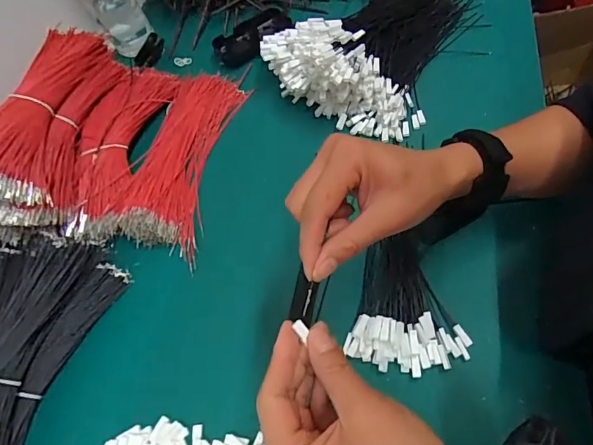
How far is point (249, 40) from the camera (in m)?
0.591
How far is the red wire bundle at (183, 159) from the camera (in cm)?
49.1
